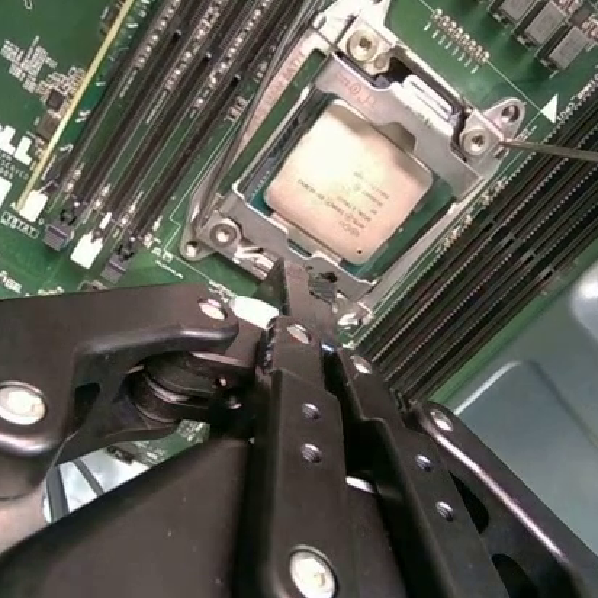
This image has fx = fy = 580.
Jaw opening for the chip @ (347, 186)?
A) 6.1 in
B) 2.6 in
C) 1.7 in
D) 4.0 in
C) 1.7 in
